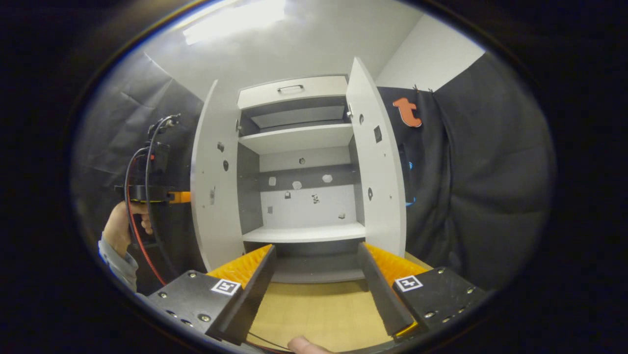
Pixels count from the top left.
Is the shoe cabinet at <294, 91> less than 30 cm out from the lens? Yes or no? no
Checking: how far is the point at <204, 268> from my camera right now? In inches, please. 26 in
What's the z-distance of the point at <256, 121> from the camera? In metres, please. 0.72 m
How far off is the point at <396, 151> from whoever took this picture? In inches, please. 10 in
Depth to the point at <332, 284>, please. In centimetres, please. 57 cm
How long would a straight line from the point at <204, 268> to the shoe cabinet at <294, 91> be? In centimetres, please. 121 cm
